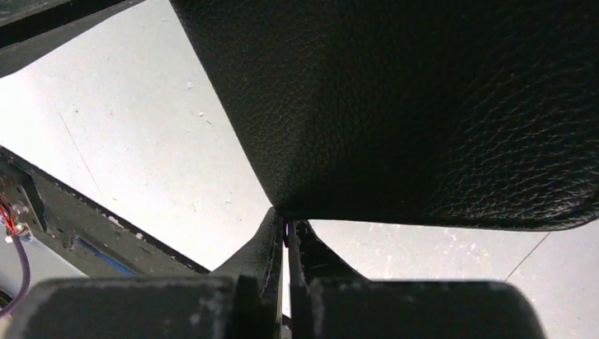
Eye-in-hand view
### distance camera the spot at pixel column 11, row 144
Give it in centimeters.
29 centimeters

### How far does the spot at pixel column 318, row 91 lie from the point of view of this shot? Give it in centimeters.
11 centimeters

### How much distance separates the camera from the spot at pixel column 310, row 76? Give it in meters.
0.10 meters

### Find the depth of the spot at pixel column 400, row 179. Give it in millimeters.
107 millimeters

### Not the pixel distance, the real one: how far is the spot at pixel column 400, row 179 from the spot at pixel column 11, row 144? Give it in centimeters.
33 centimeters

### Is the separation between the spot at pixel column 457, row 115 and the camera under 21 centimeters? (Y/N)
Y

